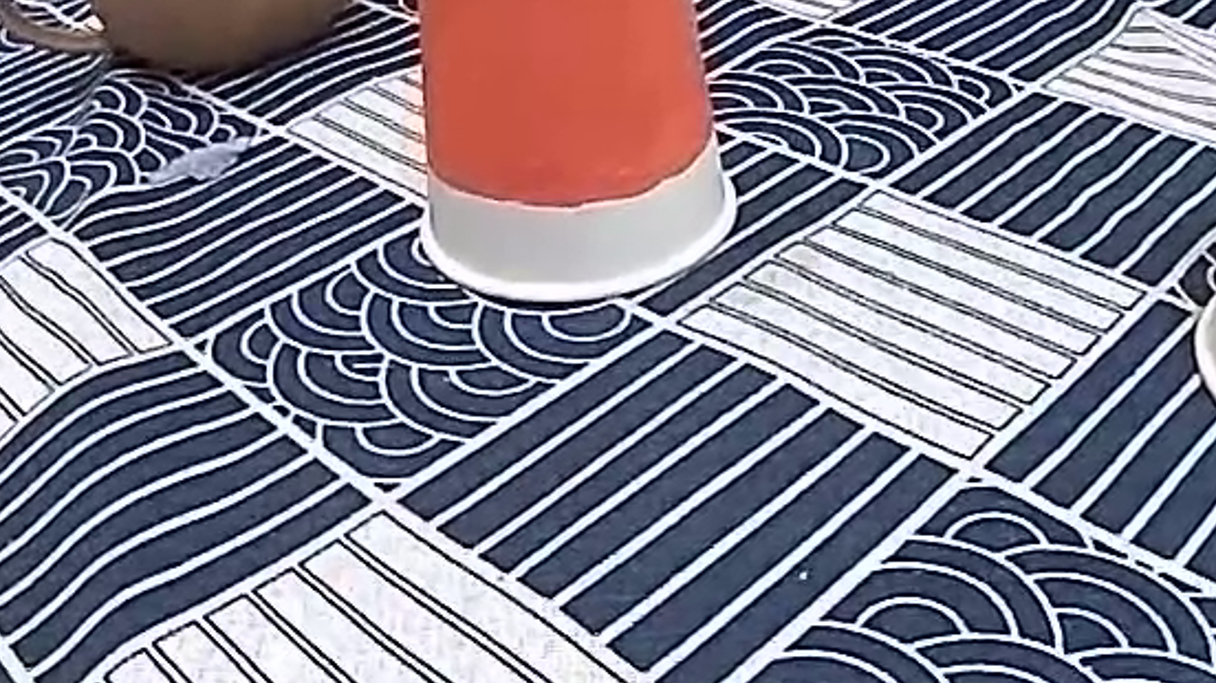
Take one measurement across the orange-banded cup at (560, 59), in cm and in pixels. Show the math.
True size: about 5.9 cm
Endpoints: (421, 64), (700, 55)
Apparent size = sqrt((700 - 421)^2 + (64 - 55)^2) = 279 px
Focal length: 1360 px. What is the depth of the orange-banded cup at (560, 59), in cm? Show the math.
Distance from the camera = focal length * true size / apparent size = 1360 * 5.9 / 279 = 28.8 cm
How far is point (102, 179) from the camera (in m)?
0.347
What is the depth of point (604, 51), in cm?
27.2
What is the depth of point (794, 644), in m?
0.213
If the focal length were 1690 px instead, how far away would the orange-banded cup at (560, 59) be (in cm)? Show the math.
Distance from the camera = focal length * true size / apparent size = 1690 * 5.9 / 279 = 35.7 cm
